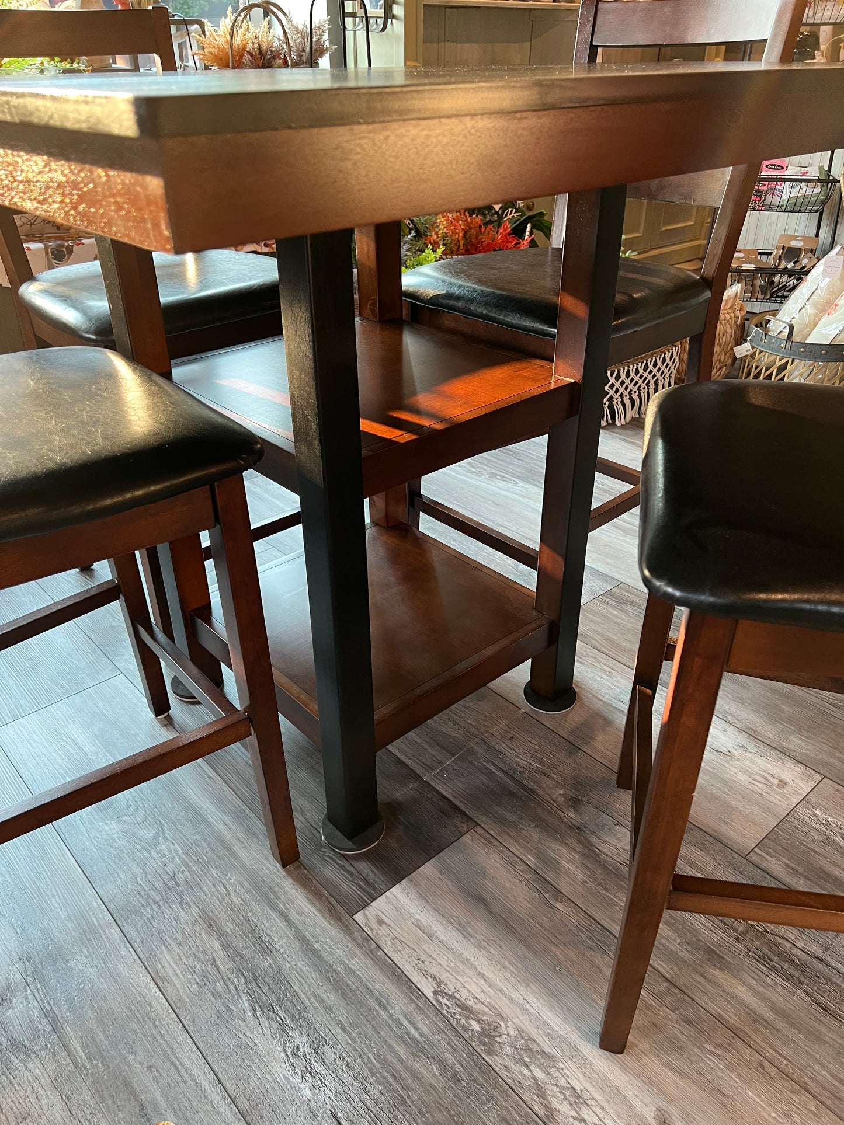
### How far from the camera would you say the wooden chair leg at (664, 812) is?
It's roughly 112.1 cm from the lens.

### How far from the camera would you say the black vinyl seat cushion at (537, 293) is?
It's roughly 162.7 cm from the lens.

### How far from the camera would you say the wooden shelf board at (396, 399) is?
It's roughly 145.7 cm from the lens.

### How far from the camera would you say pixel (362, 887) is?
It's roughly 149.0 cm from the lens.

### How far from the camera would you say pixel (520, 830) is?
It's roughly 157.3 cm from the lens.

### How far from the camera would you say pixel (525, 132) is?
It's roughly 94.8 cm from the lens.

